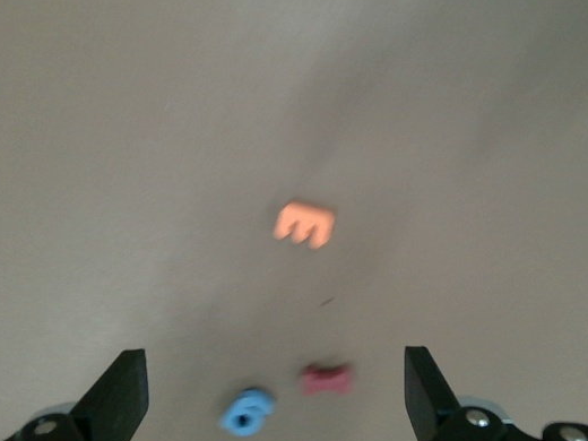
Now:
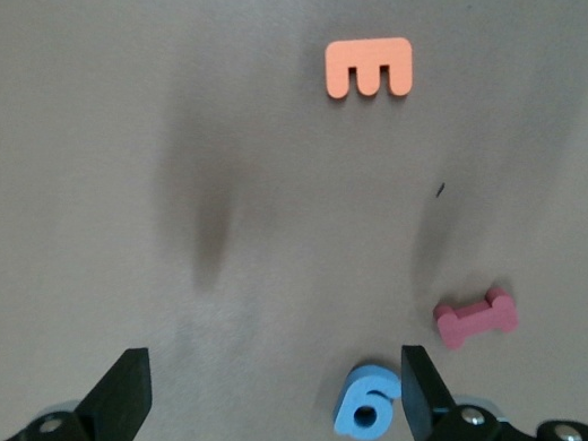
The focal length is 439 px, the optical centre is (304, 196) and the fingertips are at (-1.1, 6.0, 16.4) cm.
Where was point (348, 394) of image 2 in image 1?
[235, 405]
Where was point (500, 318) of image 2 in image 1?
[342, 384]
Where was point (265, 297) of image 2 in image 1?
[201, 335]
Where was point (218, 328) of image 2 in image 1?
[168, 344]
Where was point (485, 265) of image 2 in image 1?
[342, 351]
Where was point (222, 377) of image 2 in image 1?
[160, 374]
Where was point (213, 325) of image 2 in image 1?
[166, 341]
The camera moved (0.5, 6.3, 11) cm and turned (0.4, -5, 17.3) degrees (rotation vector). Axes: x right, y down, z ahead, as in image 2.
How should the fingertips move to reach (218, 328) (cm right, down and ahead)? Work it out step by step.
Match in image 1: (168, 344)
Lens distortion: small
Corrected for the turn = (168, 344) rotated by (-0.4, 5, -17.3) degrees = (257, 372)
Parallax in y = 372 - 328 = 44 px
Pixels from centre = 372 - 196 = 176 px
Depth = (focal length * move down - pixels from centre * move ahead) / parallax = (439 * 6.3 - 176 * 11) / 44 = (2765.7 - 1936) / 44 = 829.7 / 44 = 18.9 cm
Right of the camera = (x - centre x) * depth / focal length = (218 - 304) * 18.9 / 439 = -3.7 cm
Down from the camera = (y - centre y) * depth / focal length = (328 - 196) * 18.9 / 439 = 5.7 cm
Offset = (right, down, depth) - fingertips = (-3.7, 5.7, 18.9) - (-1.1, 6.0, 16.4) = (-2.6, -0.3, 2.5) cm
Between the fingers? no
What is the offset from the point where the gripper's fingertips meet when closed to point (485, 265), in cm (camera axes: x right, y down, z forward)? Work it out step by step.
Match in image 1: (342, 351)
Lens distortion: small
Corrected for the turn = (342, 351) rotated by (-0.4, 5, -17.3) degrees = (426, 332)
Parallax in y = 332 - 265 = 67 px
Pixels from centre = 332 - 196 = 136 px
Depth = (focal length * move down - pixels from centre * move ahead) / parallax = (439 * 6.3 - 136 * 11) / 67 = (2765.7 - 1496) / 67 = 1269.7 / 67 = 19.0 cm
Right of the camera = (x - centre x) * depth / focal length = (485 - 304) * 19.0 / 439 = 7.8 cm
Down from the camera = (y - centre y) * depth / focal length = (265 - 196) * 19.0 / 439 = 3.0 cm
Offset = (right, down, depth) - fingertips = (7.8, 3.0, 19.0) - (-1.1, 6.0, 16.4) = (8.9, -3.0, 2.6) cm
Between the fingers? no
